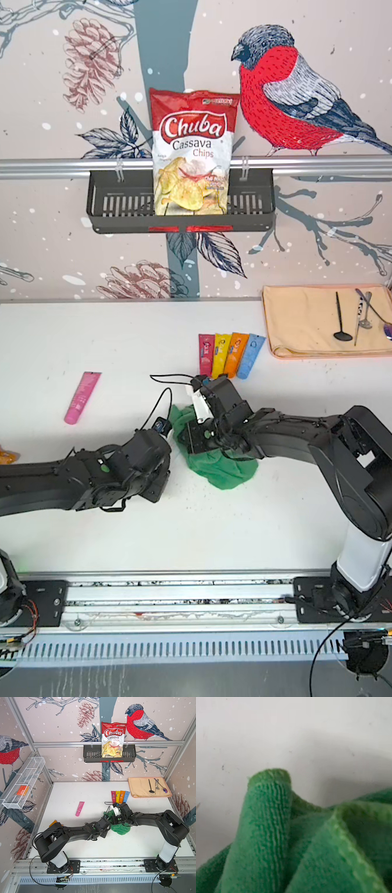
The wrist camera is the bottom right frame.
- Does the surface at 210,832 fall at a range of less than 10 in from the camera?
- yes
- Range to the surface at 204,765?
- Looks like 6.1 in.
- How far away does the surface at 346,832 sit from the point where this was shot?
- 2.6 in from the camera.
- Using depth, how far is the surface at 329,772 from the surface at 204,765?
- I'd say 3.2 in.
